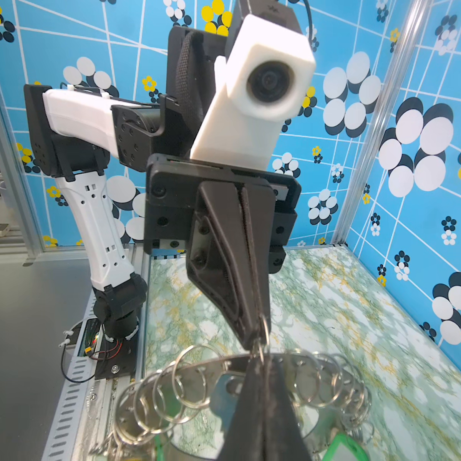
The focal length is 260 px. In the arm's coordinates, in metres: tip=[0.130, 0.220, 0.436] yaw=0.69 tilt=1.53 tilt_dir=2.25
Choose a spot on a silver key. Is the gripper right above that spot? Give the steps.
Silver key: pixel (225, 396)
Spot straight below the gripper: (257, 370)
Offset right in the picture ≈ -0.011 m
Offset up in the picture ≈ -0.017 m
Picture right, in the arm's axes = (cos(yaw), sin(yaw)) = (cos(0.69), sin(0.69)) = (0.771, 0.637)
Picture up, in the arm's axes = (-sin(yaw), cos(yaw)) = (-0.637, 0.771)
Move = offset right × picture right + offset up × picture up = -0.011 × (0.771, 0.637) + (-0.017) × (-0.637, 0.771) = (0.002, -0.020) m
Goal = tip + move = (0.130, 0.220) + (0.002, -0.020) = (0.132, 0.200) m
Distance to move = √(0.002² + (-0.020)²) = 0.02010 m
Lined up (within 0.02 m)? 0.02010 ≥ 0.02, so no
